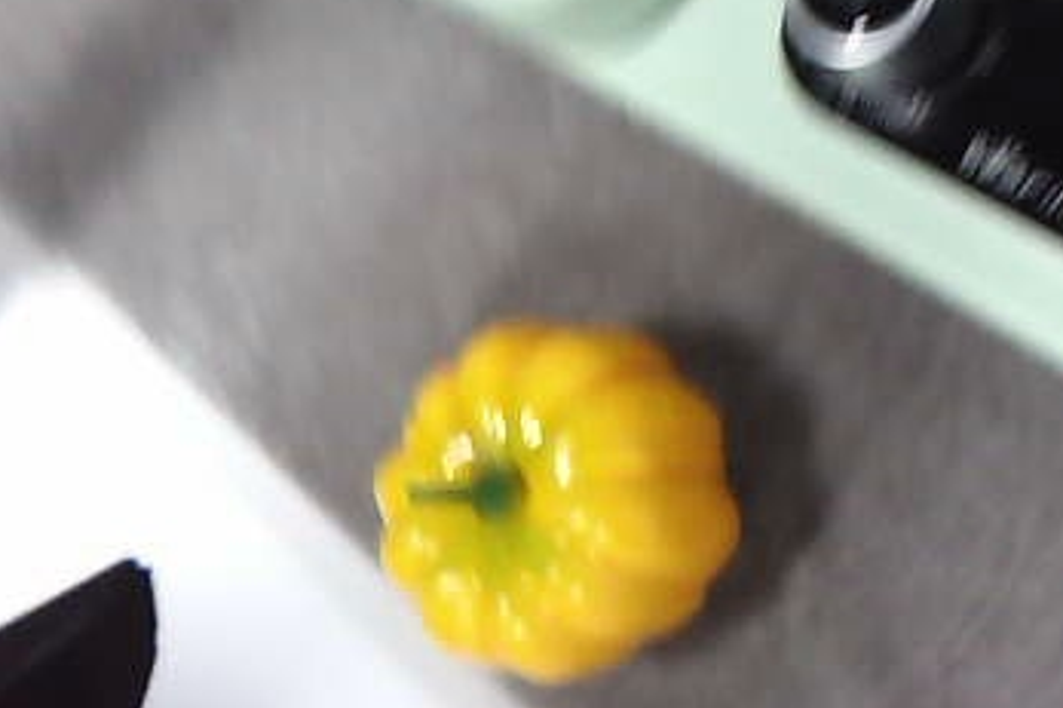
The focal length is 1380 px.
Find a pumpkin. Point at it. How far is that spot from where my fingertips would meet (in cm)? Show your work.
Where the fingertips would meet: at (654, 600), depth: about 12.3 cm
Pumpkin: at (552, 498), depth: about 29.6 cm
Ahead = object depth - fingertip depth = 29.6 - 12.3 = 17.3 cm
Right of the fingertips: about -2.0 cm
Down from the fingertips: about 2.0 cm
Total distance = sqrt(ahead^2 + right^2 + down^2) = sqrt(17.3^2 + (-2.0)^2 + 2.0^2) = 17.5 cm
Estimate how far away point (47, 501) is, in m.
0.450
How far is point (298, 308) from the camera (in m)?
0.418
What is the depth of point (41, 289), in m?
0.480
